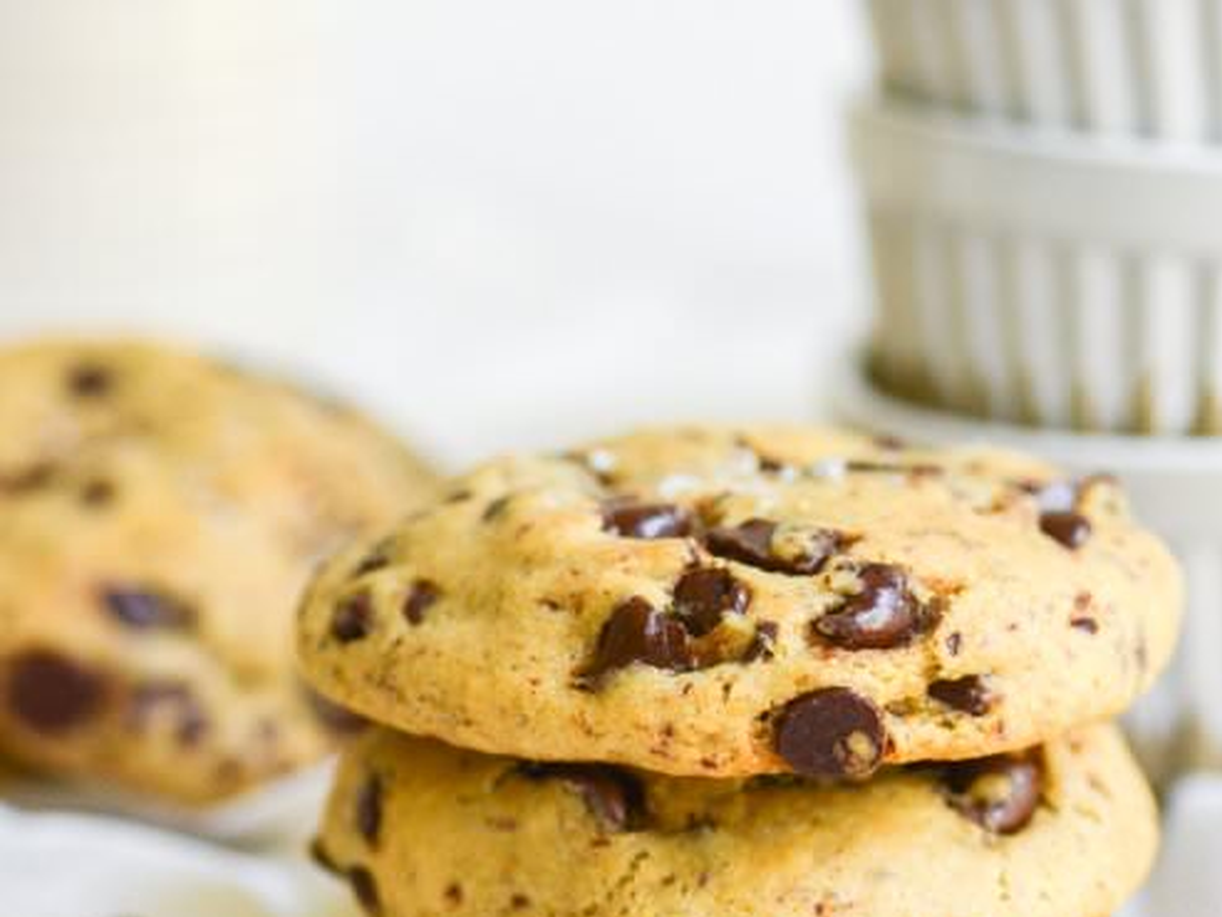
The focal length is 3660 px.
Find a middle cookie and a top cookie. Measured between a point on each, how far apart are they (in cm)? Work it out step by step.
Middle cookie: pixel (734, 868), depth ≈ 30.3 cm
Top cookie: pixel (747, 608), depth ≈ 29.7 cm
Difference across the image ≈ 2.1 cm
Depth difference = 30.3 - 29.7 = 0.6 cm
Total distance = √(difference across the image² + depth difference²) = √(2.1² + 0.6²) = 2.2 cm
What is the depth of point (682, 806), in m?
0.310
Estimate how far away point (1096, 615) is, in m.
0.307
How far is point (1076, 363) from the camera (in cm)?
39.9
